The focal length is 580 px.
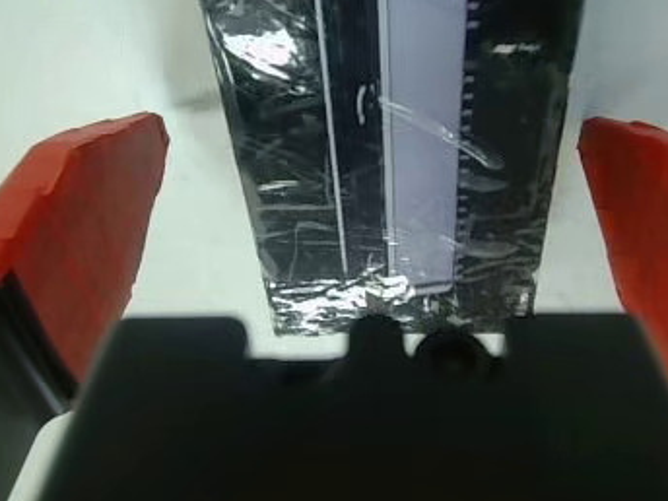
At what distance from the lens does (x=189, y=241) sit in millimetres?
176

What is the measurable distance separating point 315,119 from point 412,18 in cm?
2.4

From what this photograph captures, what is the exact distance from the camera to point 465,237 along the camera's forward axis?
0.114 m

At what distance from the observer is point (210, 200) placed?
0.164 metres

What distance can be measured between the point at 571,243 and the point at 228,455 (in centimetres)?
12.9

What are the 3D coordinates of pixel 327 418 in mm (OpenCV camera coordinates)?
(0, 14, 52)

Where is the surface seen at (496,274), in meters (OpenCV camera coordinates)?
(0.033, 0.005, 0.119)

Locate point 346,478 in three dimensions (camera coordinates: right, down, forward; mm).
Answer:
(1, 18, 48)

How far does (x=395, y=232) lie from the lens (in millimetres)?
115

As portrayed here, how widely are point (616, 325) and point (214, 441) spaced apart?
0.039m

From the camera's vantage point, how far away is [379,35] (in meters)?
0.090

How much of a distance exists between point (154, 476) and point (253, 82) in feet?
0.218

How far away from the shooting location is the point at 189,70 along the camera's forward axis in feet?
0.457

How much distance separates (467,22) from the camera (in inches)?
3.46

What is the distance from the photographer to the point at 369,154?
0.104 meters

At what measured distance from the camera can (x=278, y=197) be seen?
0.367 ft
